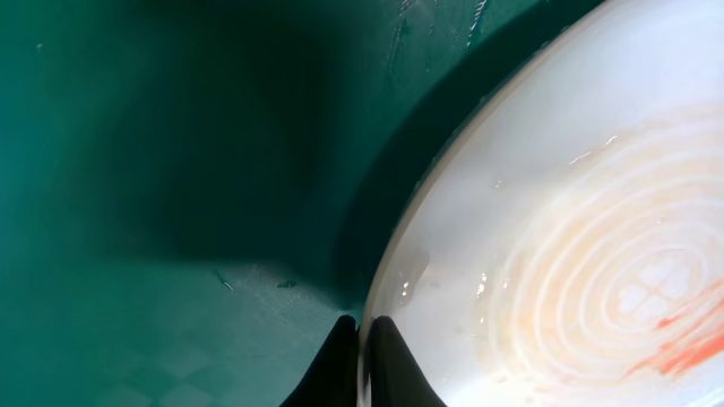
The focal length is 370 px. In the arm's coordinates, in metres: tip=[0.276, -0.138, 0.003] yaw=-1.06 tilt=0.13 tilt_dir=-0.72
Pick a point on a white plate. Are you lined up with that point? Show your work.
White plate: pixel (549, 293)
Where the gripper would land: (355, 309)
Offset right in the image ≈ 0.057 m
Offset up in the image ≈ 0.002 m
Image right, in the arm's axes = (cos(yaw), sin(yaw)) = (cos(-1.06), sin(-1.06)) = (0.489, -0.872)
Image up, in the arm's axes = (-sin(yaw), cos(yaw)) = (0.872, 0.489)
Move = offset right * image right + offset up * image up = 0.057 * (0.489, -0.872) + 0.002 * (0.872, 0.489) = (0.030, -0.049) m
New position = tip + move = (0.276, -0.138) + (0.030, -0.049) = (0.306, -0.187) m
Length of the move = sqrt(0.030^2 + (-0.049)^2) = 0.057 m
Lined up (within 0.02 m)? 0.057 >= 0.02, so no
